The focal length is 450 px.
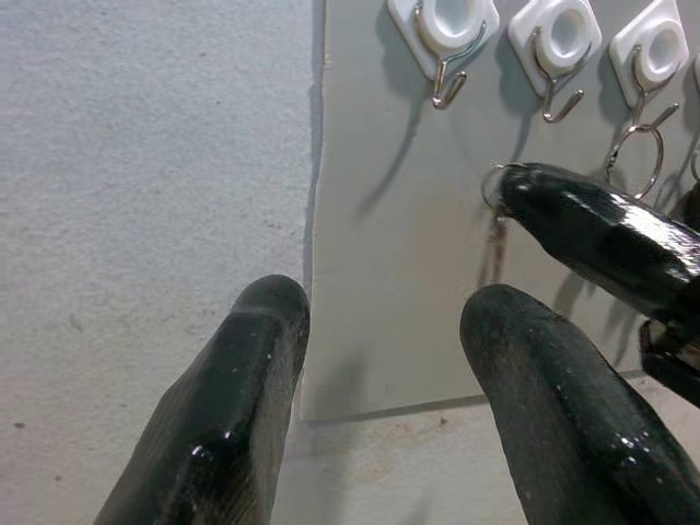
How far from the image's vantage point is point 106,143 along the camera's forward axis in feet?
0.55

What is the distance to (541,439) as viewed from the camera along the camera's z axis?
0.07 m

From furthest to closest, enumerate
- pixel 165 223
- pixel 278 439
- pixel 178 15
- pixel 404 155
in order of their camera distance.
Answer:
pixel 404 155 → pixel 165 223 → pixel 178 15 → pixel 278 439

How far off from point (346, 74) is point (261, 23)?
0.04 m

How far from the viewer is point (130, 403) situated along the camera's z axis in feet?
0.68

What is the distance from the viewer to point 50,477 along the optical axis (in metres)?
0.21

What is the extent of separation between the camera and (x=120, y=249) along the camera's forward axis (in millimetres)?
182

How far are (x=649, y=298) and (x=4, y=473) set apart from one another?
27.0 centimetres

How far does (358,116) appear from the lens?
19.6 cm

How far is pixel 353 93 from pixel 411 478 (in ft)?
0.78

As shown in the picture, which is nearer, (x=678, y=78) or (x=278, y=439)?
(x=278, y=439)

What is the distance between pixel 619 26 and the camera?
8.68 inches

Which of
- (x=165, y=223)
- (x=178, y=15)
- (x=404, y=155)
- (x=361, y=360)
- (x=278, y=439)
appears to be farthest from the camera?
(x=361, y=360)

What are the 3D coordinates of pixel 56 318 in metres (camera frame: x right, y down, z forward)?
(-0.124, 0.024, 0.183)

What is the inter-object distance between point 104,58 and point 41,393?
0.14 metres

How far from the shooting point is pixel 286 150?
191mm

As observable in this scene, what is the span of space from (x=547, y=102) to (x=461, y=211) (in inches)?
2.68

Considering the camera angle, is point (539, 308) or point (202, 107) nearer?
point (539, 308)

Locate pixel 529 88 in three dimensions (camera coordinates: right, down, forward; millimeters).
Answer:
(87, -86, 217)

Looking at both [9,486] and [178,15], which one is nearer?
[178,15]

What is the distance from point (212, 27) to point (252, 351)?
0.485 feet

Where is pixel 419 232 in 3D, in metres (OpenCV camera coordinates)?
(0.033, -0.015, 0.222)

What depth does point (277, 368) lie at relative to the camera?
0.07 m
